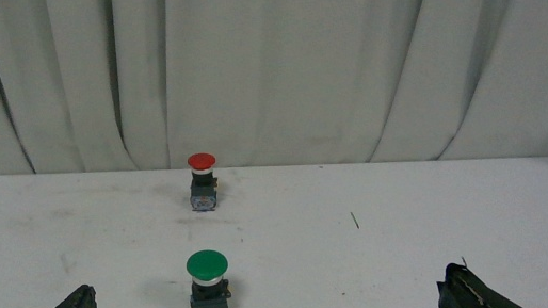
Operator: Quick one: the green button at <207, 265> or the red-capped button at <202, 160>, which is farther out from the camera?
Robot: The red-capped button
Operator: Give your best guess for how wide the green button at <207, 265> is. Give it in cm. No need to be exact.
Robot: 4 cm
